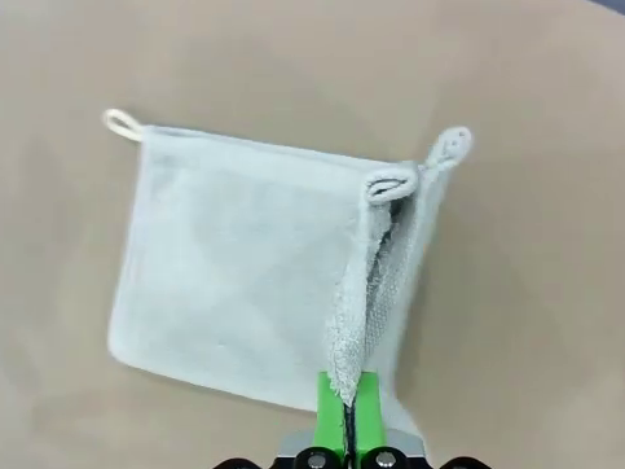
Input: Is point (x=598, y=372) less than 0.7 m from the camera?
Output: Yes.
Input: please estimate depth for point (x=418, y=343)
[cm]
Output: 30.7 cm.
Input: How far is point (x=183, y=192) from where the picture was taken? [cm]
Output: 31.7 cm.
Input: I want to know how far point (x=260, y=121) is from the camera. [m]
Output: 0.313 m.
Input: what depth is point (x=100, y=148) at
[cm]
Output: 32.3 cm.
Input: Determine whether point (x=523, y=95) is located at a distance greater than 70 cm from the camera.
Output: No.
